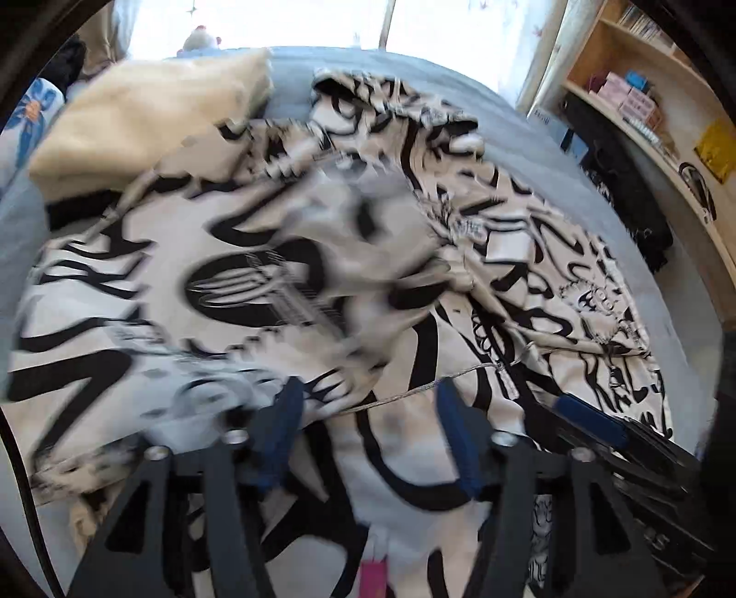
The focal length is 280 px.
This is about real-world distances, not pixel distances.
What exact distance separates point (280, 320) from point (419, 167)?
25.7 cm

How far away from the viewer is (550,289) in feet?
0.834

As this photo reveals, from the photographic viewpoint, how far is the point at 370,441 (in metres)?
0.143

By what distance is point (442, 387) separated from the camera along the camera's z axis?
0.103 m

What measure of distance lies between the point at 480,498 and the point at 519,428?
10.8 centimetres

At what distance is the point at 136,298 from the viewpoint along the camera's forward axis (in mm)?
137

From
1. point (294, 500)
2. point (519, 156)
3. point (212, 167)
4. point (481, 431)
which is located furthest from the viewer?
point (519, 156)

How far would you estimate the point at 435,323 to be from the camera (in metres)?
0.188

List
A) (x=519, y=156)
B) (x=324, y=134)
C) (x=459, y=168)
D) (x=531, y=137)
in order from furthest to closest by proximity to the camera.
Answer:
(x=531, y=137) → (x=519, y=156) → (x=459, y=168) → (x=324, y=134)

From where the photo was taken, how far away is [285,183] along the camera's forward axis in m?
0.212

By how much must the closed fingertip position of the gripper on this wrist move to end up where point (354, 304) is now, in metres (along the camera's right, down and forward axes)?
(-0.007, -0.039, 0.044)

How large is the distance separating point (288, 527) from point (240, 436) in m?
0.077

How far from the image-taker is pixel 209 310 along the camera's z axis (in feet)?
0.499

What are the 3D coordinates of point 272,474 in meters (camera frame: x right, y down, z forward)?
(-0.026, 0.045, 0.066)

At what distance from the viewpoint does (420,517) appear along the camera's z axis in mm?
116

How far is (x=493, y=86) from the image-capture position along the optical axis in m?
0.873

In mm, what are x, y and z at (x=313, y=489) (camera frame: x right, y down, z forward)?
(-27, 91, 123)

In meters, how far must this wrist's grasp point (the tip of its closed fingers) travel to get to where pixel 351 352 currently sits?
0.035

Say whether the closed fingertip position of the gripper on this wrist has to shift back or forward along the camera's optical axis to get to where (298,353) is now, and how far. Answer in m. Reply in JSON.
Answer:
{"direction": "forward", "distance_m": 0.024}

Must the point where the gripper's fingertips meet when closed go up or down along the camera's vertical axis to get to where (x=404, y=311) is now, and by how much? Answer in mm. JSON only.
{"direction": "up", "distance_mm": 35}

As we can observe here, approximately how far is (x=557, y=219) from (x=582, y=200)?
0.239 m

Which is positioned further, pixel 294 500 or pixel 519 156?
pixel 519 156

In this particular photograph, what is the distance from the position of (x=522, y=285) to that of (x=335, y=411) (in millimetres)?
209

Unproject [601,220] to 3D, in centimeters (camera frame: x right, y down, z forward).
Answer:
(51.1, -19.8, 43.2)

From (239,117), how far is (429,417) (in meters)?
0.294

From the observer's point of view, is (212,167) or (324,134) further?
(324,134)

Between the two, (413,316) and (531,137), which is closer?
(413,316)
